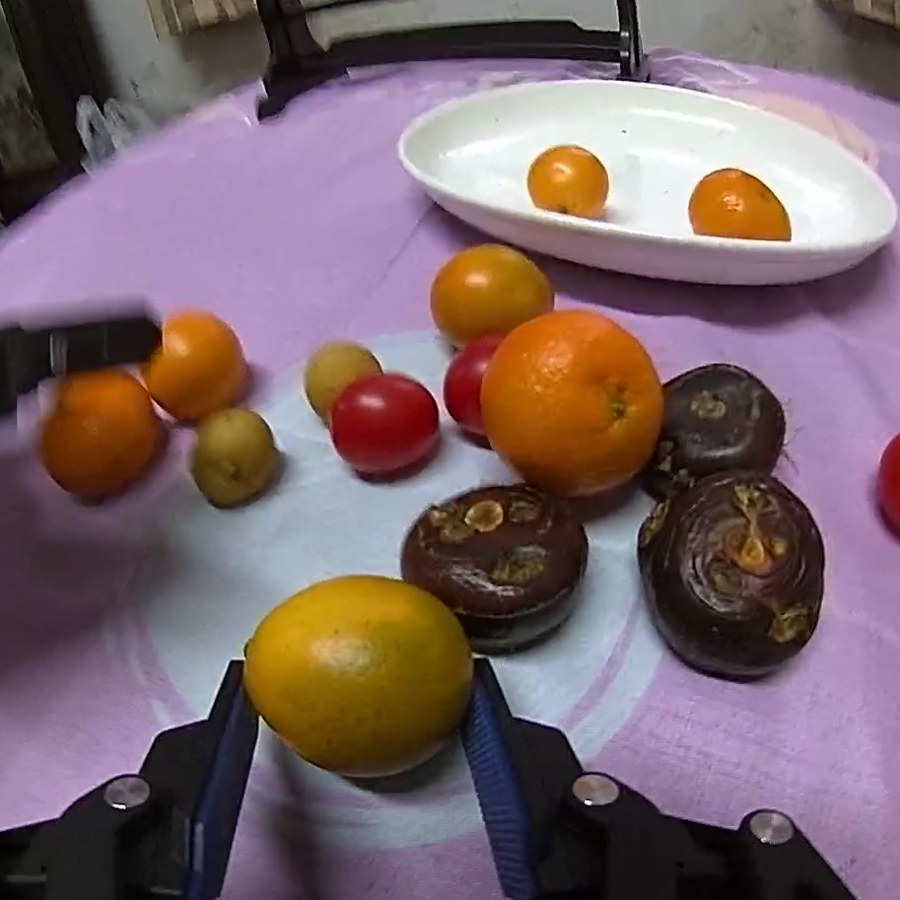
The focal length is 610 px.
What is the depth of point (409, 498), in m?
0.171
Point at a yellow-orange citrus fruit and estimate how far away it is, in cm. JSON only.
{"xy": [360, 674], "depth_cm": 9.9}
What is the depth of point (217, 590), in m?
0.164
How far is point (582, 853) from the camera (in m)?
0.066
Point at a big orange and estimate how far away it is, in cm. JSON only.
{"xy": [572, 403], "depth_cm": 12.5}
